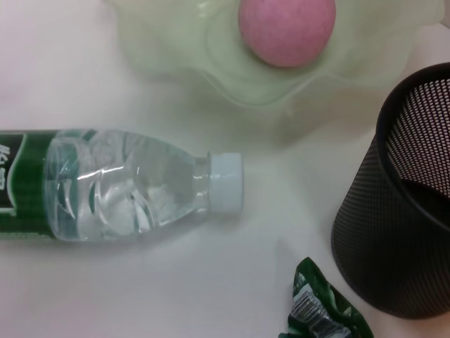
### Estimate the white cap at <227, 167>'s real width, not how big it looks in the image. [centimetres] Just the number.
1.7

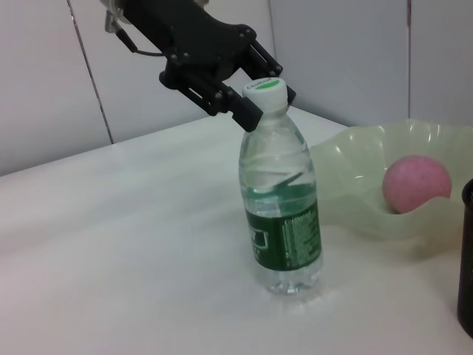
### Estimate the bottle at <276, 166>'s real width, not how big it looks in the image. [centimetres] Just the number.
5.9

